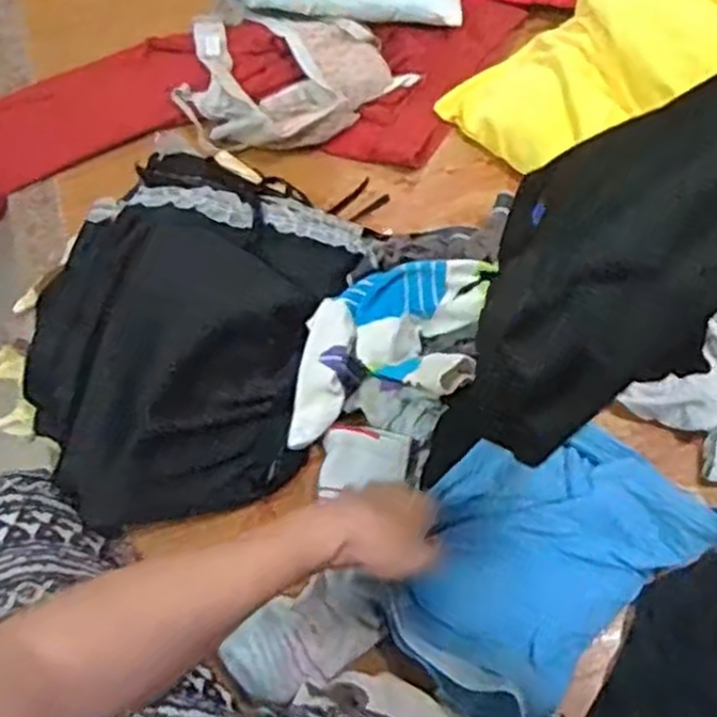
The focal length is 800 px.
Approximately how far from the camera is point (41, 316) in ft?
2.44

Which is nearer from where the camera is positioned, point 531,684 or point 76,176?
point 531,684

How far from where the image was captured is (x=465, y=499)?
695 millimetres

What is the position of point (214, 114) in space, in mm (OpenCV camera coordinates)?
(-171, -291, 942)

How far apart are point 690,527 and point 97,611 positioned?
0.48 metres

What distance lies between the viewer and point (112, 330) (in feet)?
2.38

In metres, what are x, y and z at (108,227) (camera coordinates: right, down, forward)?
(-0.250, -0.131, 0.800)

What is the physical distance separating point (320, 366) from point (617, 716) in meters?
0.39

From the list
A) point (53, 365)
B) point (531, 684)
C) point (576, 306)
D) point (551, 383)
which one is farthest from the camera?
point (53, 365)

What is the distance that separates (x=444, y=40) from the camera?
0.96 meters

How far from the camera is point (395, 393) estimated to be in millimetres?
771

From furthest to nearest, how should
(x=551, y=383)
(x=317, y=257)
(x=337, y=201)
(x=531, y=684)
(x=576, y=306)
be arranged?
(x=337, y=201) → (x=317, y=257) → (x=531, y=684) → (x=551, y=383) → (x=576, y=306)

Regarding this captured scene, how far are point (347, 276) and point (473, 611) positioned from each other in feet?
1.10

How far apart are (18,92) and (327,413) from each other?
1.876ft

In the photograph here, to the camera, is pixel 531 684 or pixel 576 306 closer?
pixel 576 306

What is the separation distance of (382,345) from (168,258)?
0.22 meters

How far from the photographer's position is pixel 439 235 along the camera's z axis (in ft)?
2.87

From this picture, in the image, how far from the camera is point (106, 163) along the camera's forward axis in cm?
91.6

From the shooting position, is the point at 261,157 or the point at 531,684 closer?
the point at 531,684

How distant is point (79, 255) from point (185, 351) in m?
0.17

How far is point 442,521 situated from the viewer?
691mm

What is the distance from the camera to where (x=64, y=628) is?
0.43 meters

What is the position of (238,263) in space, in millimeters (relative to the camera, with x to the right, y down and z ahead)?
(-116, -93, 771)
